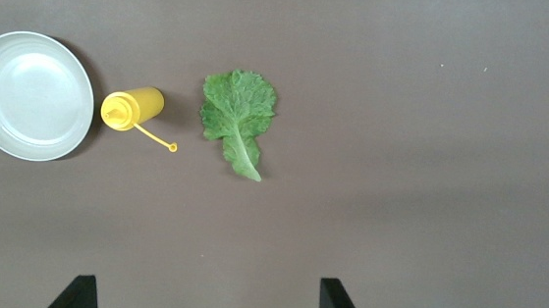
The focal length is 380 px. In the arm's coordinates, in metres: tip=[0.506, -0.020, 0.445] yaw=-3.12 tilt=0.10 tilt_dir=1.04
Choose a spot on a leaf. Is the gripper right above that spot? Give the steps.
Leaf: at (238, 108)
Spot straight below the gripper: (241, 132)
Error right in the picture ≈ -0.005 m
Error up in the picture ≈ 0.037 m
Picture right, in the arm's axes = (cos(yaw), sin(yaw)) = (cos(-3.12), sin(-3.12)) = (-1.000, -0.022)
Picture up, in the arm's axes = (-sin(yaw), cos(yaw)) = (0.022, -1.000)
Move = error right · picture right + error up · picture up = -0.005 · (-1.000, -0.022) + 0.037 · (0.022, -1.000) = (0.006, -0.037) m
Target = tip + move = (0.506, -0.020) + (0.006, -0.037) = (0.512, -0.057) m
Distance to move = √(0.006² + (-0.037)²) = 0.037 m
Lined up (within 0.02 m)? 0.037 ≥ 0.02, so no
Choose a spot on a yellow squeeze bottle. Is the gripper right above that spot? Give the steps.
Yellow squeeze bottle: at (129, 108)
Spot straight below the gripper: (241, 132)
Error right in the picture ≈ -0.130 m
Error up in the picture ≈ 0.051 m
Picture right, in the arm's axes = (cos(yaw), sin(yaw)) = (cos(-3.12), sin(-3.12)) = (-1.000, -0.022)
Picture up, in the arm's axes = (-sin(yaw), cos(yaw)) = (0.022, -1.000)
Move = error right · picture right + error up · picture up = -0.130 · (-1.000, -0.022) + 0.051 · (0.022, -1.000) = (0.131, -0.048) m
Target = tip + move = (0.506, -0.020) + (0.131, -0.048) = (0.637, -0.068) m
Distance to move = √(0.131² + (-0.048)²) = 0.140 m
Lined up (within 0.02 m)? 0.140 ≥ 0.02, so no
